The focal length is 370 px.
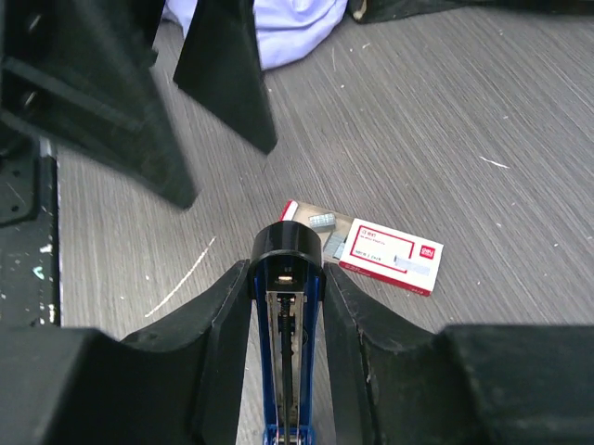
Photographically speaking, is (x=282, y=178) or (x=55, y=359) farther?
(x=282, y=178)

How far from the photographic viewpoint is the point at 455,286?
0.874 ft

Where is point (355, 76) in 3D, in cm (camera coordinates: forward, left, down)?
(37.2, -6.5, -15.4)

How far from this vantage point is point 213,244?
294 mm

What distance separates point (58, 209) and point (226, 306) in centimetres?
29.7

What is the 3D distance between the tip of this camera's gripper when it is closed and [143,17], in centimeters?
14.5

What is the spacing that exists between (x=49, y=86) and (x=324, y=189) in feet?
0.704

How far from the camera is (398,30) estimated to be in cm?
40.2

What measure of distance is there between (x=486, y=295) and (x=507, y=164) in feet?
0.404

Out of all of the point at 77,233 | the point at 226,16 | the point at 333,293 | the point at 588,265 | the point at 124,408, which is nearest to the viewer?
the point at 124,408

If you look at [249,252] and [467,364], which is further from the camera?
[249,252]

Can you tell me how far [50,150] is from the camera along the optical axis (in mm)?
351

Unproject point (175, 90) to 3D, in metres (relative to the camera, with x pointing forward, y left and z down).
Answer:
(0.378, 0.121, -0.142)

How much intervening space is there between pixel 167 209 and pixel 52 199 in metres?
0.108

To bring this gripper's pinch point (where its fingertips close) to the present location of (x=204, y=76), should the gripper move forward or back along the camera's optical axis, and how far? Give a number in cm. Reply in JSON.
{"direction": "forward", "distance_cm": 6.1}

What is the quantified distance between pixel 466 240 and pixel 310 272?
0.668 ft

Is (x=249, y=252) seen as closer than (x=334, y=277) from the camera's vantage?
No

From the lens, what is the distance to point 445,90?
0.356 metres

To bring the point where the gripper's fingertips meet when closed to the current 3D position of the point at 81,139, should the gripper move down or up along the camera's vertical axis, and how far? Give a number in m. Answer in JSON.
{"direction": "up", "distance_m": 0.053}

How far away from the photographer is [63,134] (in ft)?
0.475

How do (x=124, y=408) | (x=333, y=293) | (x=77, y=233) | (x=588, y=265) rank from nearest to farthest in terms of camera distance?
(x=124, y=408), (x=333, y=293), (x=588, y=265), (x=77, y=233)

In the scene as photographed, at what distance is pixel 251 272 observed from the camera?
0.129m

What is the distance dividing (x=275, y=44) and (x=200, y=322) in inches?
14.36

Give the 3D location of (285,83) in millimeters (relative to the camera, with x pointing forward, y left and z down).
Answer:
(373, 7, -147)

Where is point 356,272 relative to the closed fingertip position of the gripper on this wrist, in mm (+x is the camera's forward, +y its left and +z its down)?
(124, -51, 16)

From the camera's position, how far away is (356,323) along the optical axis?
0.084m

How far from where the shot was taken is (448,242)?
0.926ft
